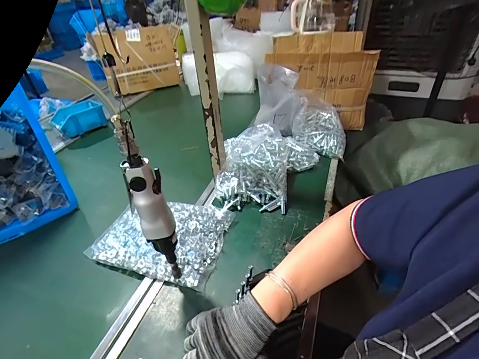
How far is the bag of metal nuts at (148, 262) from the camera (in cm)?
60.9
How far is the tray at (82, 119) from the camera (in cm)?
108.4
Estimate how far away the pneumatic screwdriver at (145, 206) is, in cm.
42.8
